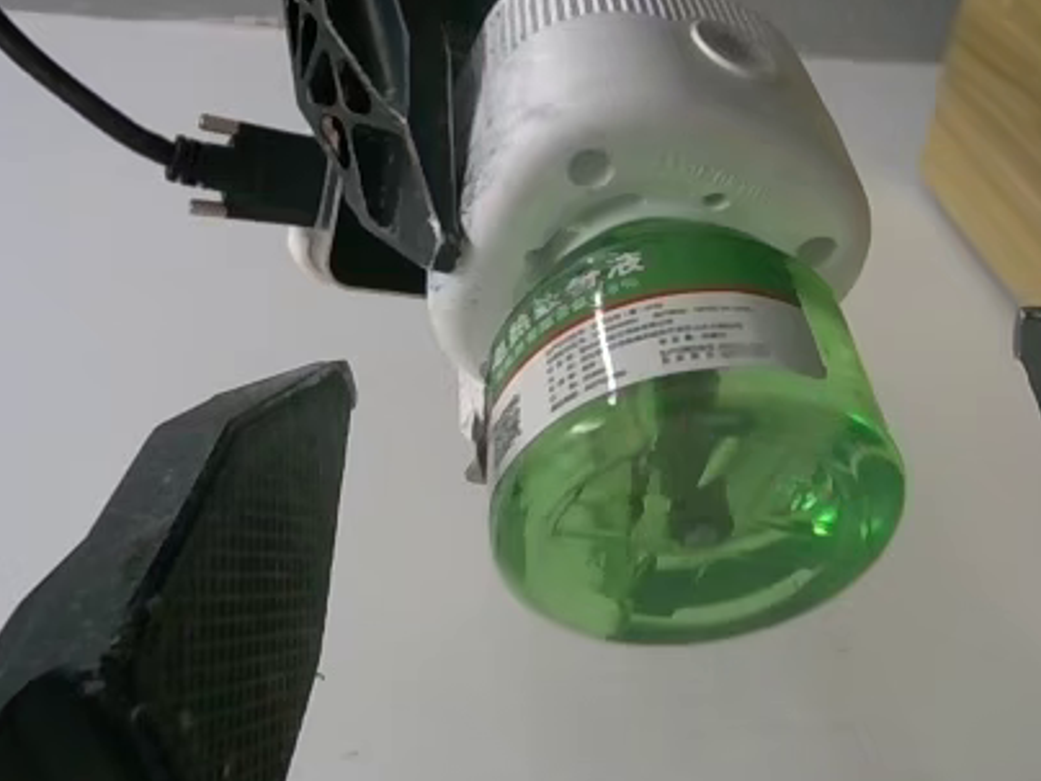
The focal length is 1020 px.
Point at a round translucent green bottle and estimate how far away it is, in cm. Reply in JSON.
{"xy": [735, 426], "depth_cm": 11.2}
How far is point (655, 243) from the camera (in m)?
0.121
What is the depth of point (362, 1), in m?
0.150
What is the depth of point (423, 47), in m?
0.140
